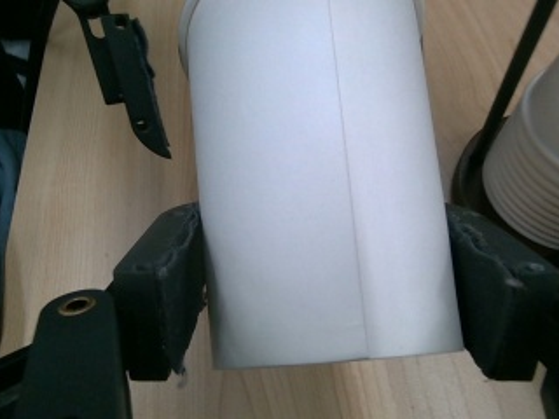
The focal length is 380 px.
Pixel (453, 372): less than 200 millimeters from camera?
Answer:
yes
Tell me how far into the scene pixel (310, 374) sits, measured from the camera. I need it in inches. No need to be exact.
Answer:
approx. 7 inches
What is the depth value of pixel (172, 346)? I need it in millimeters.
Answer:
approx. 71 millimeters
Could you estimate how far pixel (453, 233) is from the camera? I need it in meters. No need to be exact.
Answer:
approx. 0.09 meters
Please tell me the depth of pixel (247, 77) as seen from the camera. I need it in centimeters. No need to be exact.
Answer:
approx. 9 centimeters
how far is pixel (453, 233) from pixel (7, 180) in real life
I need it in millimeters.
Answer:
approx. 286 millimeters
